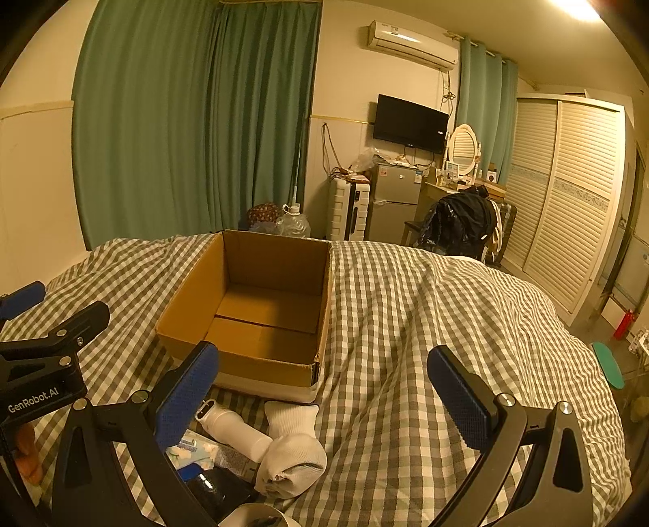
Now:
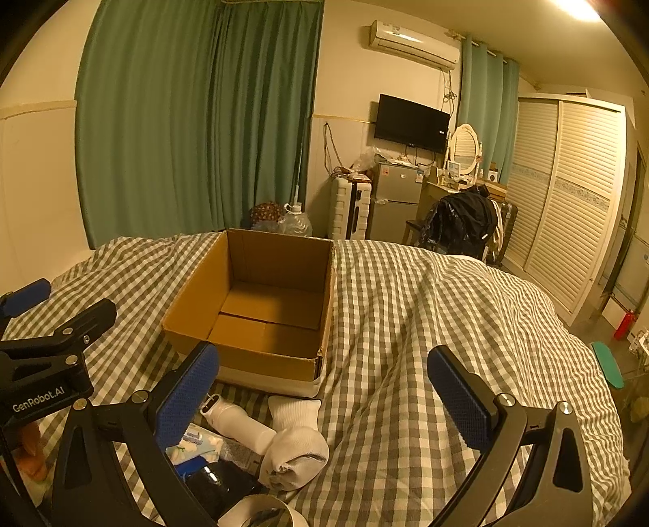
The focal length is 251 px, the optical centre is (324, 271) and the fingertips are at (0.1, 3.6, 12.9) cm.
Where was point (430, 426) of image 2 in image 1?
[431, 433]
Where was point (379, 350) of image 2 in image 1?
[378, 353]
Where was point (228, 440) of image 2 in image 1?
[224, 447]
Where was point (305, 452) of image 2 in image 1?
[302, 460]
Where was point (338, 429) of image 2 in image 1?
[336, 435]
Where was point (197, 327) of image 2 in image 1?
[192, 330]
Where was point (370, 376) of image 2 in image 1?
[369, 380]
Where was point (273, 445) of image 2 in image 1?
[269, 452]
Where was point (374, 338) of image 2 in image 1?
[373, 342]
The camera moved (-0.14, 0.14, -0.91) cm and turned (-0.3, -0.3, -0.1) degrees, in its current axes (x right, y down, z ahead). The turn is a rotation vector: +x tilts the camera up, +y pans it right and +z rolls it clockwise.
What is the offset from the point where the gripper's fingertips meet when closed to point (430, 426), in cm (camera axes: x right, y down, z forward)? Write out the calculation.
Match in image 1: (431, 433)
Lens distortion: too large to triangulate
Depth ~ 17.9 cm
Right of the camera ~ 9.5 cm
Down from the camera ~ 13.9 cm
From the fingertips = (right, down, depth) - fingertips = (9.5, 13.9, 17.9) - (0.1, 3.6, 12.9) = (9.4, 10.3, 5.0) cm
Is that point where the fingertips would close? no
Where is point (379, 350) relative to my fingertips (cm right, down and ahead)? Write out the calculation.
Match in image 1: (378, 353)
Lens distortion: small
Corrected for the turn = (378, 353) rotated by (0.3, 0.3, 0.1) degrees = (379, 352)
Parallax in y = 352 - 350 = 2 px, too small to triangulate
Depth ~ 34.6 cm
Right of the camera ~ 8.0 cm
Down from the camera ~ 11.4 cm
From the fingertips = (right, down, depth) - fingertips = (8.0, 11.4, 34.6) - (0.1, 3.6, 12.9) = (7.9, 7.8, 21.7) cm
Is that point where the fingertips would close? no
